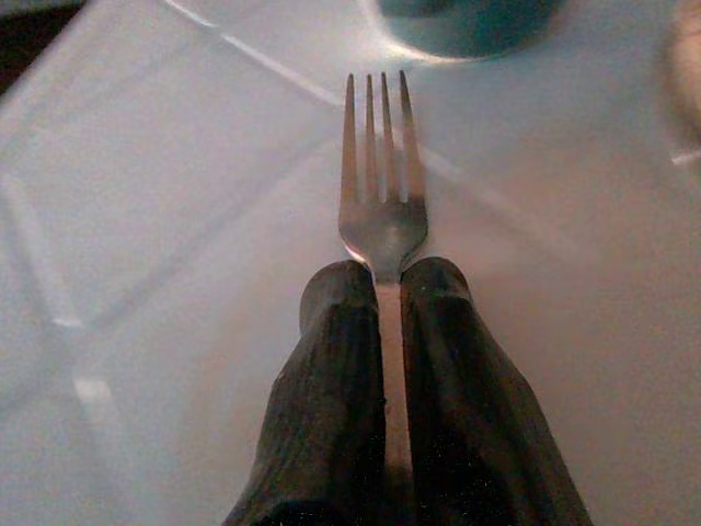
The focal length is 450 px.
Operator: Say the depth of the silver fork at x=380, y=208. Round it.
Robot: I'd say 5 inches.
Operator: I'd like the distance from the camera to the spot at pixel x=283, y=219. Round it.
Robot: About 5 inches from the camera.
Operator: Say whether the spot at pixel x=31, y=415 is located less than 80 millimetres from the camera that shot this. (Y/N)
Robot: N
